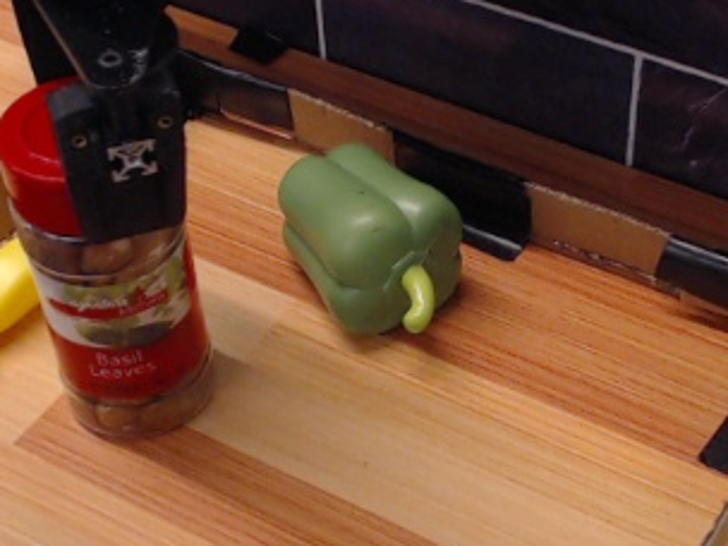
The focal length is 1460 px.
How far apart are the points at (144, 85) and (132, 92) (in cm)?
2.0
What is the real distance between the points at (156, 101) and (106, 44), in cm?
1.8
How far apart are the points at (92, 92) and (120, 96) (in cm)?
0.6
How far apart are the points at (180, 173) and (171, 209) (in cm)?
1.4
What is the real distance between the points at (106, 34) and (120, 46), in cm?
0.6
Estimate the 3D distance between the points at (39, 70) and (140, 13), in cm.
8.1
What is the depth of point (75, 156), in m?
0.34
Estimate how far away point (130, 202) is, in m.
0.37
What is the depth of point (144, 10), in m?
0.33
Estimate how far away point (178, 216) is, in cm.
36.9
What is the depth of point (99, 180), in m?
0.36
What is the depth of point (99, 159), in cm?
34.0
